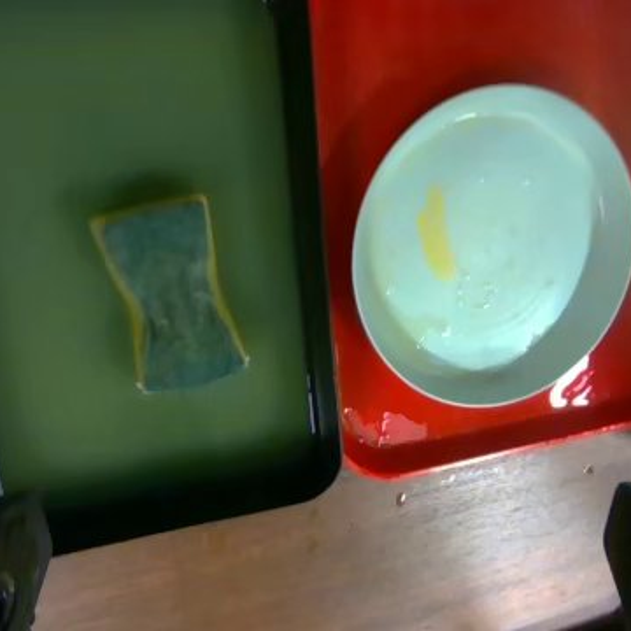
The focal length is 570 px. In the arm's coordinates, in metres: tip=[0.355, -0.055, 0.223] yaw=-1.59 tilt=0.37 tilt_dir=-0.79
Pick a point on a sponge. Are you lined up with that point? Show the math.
Sponge: at (156, 235)
Spot straight below the gripper: (225, 306)
Gap right in the picture ≈ -0.033 m
Gap up in the picture ≈ 0.036 m
Picture right, in the arm's axes = (cos(yaw), sin(yaw)) = (cos(-1.59), sin(-1.59)) = (-0.019, -1.000)
Picture up, in the arm's axes = (-sin(yaw), cos(yaw)) = (1.000, -0.019)
Move = gap right × picture right + gap up × picture up = -0.033 × (-0.019, -1.000) + 0.036 × (1.000, -0.019) = (0.037, 0.032) m
New position = tip + move = (0.355, -0.055) + (0.037, 0.032) = (0.392, -0.023) m
Distance to move = √(0.037² + 0.032²) = 0.049 m
Lined up (within 0.02 m)? 0.049 ≥ 0.02, so no
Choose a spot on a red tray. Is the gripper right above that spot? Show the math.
Red tray: at (405, 51)
Spot straight below the gripper: (225, 306)
Gap right in the picture ≈ 0.100 m
Gap up in the picture ≈ 0.135 m
Picture right, in the arm's axes = (cos(yaw), sin(yaw)) = (cos(-1.59), sin(-1.59)) = (-0.019, -1.000)
Picture up, in the arm's axes = (-sin(yaw), cos(yaw)) = (1.000, -0.019)
Move = gap right × picture right + gap up × picture up = 0.100 × (-0.019, -1.000) + 0.135 × (1.000, -0.019) = (0.133, -0.103) m
New position = tip + move = (0.355, -0.055) + (0.133, -0.103) = (0.488, -0.158) m
Distance to move = √(0.133² + (-0.103)²) = 0.168 m
Lined up (within 0.02 m)? 0.168 ≥ 0.02, so no
